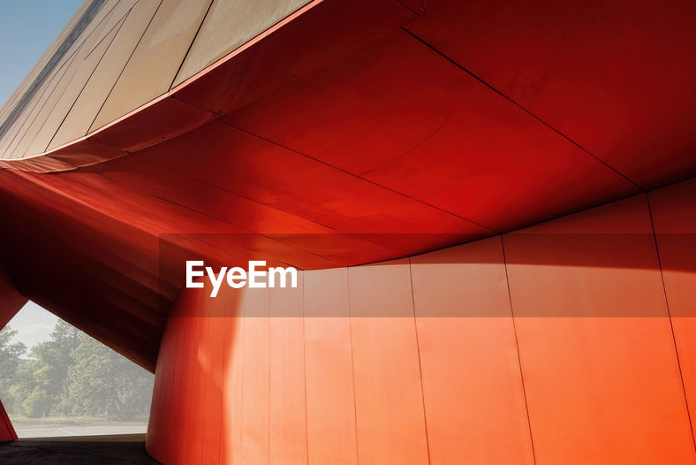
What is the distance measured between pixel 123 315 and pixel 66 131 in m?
11.9

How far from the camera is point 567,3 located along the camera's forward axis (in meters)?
2.34

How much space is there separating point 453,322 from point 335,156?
2.20m

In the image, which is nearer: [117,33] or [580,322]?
[580,322]

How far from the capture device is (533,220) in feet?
14.3

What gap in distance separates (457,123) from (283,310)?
4.62 metres

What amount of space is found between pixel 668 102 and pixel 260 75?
246 cm

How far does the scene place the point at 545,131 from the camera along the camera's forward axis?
10.6 ft

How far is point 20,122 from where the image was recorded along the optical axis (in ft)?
25.5

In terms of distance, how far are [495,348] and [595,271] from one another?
1.09m

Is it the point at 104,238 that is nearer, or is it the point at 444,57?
the point at 444,57

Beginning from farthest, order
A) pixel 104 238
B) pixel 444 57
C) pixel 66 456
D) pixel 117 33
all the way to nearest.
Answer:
pixel 66 456 → pixel 104 238 → pixel 117 33 → pixel 444 57

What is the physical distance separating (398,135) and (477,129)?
523mm

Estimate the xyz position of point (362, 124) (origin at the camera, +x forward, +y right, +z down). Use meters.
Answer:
(3.28, 0.09, -0.72)

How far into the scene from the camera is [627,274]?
376 centimetres

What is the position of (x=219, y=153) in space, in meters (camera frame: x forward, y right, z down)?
(3.81, -1.05, -0.63)

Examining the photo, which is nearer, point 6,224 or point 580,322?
point 580,322

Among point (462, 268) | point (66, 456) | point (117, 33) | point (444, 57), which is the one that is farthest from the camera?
point (66, 456)

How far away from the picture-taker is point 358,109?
3.13m

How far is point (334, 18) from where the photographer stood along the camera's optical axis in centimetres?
250

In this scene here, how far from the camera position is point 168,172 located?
14.1ft

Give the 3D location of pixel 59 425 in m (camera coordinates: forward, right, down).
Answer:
(52.66, -34.71, 23.23)

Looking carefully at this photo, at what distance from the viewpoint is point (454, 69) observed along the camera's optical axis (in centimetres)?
276
